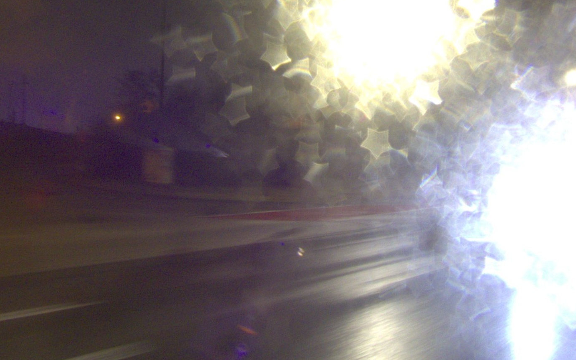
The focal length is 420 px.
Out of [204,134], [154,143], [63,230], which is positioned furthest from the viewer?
[154,143]

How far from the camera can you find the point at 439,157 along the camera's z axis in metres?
50.3

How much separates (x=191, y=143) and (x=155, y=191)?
5.53m

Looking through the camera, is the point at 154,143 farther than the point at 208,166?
Yes

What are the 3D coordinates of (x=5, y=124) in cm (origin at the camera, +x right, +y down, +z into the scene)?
(-3865, -738, 5964)

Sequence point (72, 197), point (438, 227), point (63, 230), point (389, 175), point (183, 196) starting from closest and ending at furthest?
point (63, 230) < point (438, 227) < point (72, 197) < point (183, 196) < point (389, 175)

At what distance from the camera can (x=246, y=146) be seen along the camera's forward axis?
2649 centimetres

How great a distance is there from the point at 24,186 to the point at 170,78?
23.2m

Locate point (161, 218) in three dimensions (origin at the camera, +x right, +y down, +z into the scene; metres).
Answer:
(-3.42, 1.01, 11.62)

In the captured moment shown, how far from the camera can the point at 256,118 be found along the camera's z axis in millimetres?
23650

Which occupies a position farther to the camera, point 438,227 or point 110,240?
point 438,227

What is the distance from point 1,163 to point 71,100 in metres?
24.8

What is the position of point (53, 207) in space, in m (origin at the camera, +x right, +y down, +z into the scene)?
(-7.26, 0.81, 13.50)

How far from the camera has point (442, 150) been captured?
49.9m

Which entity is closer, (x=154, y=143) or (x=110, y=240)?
(x=110, y=240)

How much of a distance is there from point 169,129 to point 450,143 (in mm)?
36299

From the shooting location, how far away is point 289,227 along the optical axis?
10321mm

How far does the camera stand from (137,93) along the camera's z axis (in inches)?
1667

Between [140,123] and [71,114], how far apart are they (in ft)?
26.6

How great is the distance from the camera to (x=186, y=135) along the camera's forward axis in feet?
81.8

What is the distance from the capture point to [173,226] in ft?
33.5

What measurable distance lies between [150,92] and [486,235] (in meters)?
39.2

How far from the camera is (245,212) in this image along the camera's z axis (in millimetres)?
14016
